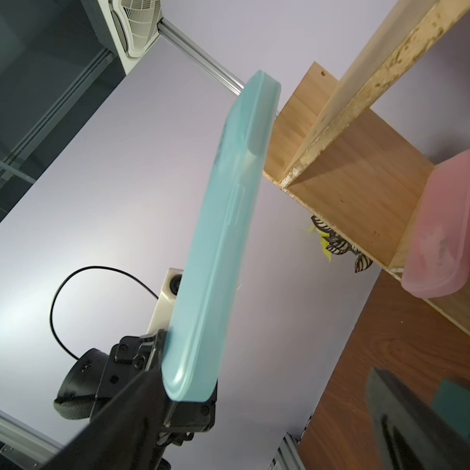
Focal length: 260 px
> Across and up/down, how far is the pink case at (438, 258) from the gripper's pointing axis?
Go 20.9 cm right and 6.8 cm down.
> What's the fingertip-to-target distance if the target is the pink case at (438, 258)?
Estimated at 29.6 cm.
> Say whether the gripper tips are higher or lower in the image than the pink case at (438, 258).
The gripper tips are lower in the image.
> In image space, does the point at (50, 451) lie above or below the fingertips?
In the photo, the point at (50, 451) is below the fingertips.
